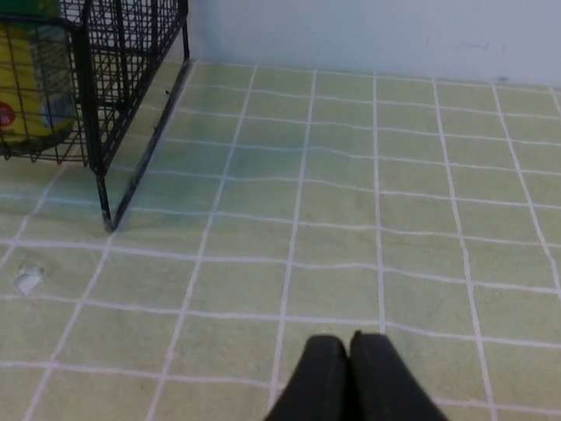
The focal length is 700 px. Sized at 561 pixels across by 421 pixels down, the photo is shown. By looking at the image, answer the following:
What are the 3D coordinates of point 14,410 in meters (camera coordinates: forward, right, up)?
(0.304, -0.111, -0.084)

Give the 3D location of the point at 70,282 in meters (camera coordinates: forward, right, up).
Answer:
(0.368, -0.107, -0.037)

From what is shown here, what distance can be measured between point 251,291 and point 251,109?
7.84 inches

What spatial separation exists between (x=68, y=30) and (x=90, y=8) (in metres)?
0.015

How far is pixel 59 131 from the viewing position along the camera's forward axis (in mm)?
401

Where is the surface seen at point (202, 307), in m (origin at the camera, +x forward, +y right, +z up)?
(0.356, -0.039, -0.049)

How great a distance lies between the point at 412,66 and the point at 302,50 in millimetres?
95

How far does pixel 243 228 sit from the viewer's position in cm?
41.0

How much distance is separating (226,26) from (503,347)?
36.1 cm

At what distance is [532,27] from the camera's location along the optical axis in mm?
562

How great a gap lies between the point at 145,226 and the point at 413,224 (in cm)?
15.8

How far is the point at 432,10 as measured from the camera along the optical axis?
55.9cm

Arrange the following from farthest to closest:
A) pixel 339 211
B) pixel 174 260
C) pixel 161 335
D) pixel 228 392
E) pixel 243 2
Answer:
pixel 243 2
pixel 339 211
pixel 174 260
pixel 161 335
pixel 228 392

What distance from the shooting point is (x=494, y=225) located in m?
0.423

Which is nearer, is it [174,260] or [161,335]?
[161,335]

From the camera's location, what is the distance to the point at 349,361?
0.103m

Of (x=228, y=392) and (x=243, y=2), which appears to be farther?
(x=243, y=2)

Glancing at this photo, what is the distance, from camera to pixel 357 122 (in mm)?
520

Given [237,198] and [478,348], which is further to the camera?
[237,198]

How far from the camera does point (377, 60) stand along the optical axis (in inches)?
23.26

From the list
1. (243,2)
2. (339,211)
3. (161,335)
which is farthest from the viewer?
(243,2)

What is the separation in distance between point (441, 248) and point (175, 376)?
172 mm

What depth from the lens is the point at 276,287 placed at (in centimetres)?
37.0
